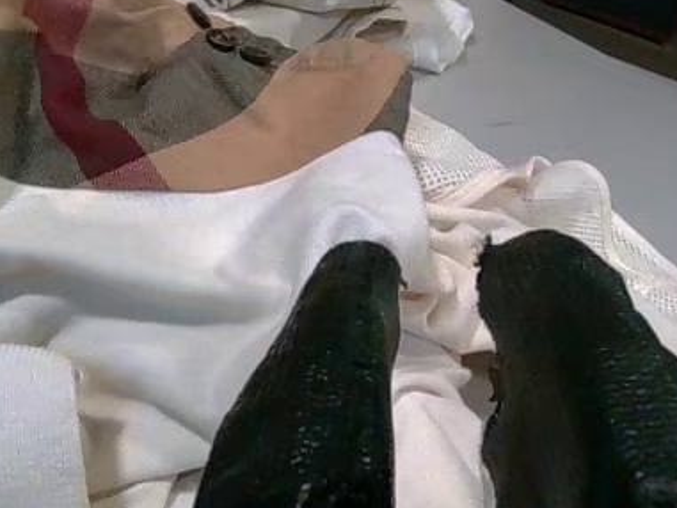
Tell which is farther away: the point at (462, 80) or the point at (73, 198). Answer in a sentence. Seen from the camera, of the point at (462, 80) and the point at (73, 198) the further one is the point at (462, 80).
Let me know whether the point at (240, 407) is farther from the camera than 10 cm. Nope
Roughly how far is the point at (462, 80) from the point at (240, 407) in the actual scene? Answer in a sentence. The 3D distance between the point at (462, 80) and the point at (240, 407) comes to 46.6 cm.
